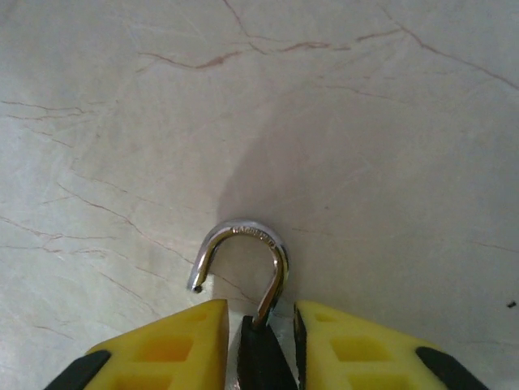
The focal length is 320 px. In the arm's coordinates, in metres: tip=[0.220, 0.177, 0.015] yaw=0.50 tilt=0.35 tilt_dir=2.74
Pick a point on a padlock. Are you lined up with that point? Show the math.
Padlock: pixel (258, 361)
Going straight down, the gripper lands at: (260, 316)
Error right in the image ~ 0.002 m
Error up in the image ~ -0.005 m
Image right, in the arm's axes = (cos(yaw), sin(yaw)) = (cos(0.50), sin(0.50)) = (0.878, 0.479)
Image up, in the arm's axes = (-sin(yaw), cos(yaw)) = (-0.479, 0.878)
Move = error right * image right + error up * image up = 0.002 * (0.878, 0.479) + (-0.005) * (-0.479, 0.878) = (0.004, -0.003) m
Target = tip + move = (0.220, 0.177) + (0.004, -0.003) = (0.224, 0.174) m
Distance to move = sqrt(0.004**2 + (-0.003)**2) = 0.005 m
Lined up (within 0.02 m)? 0.005 < 0.02, so yes
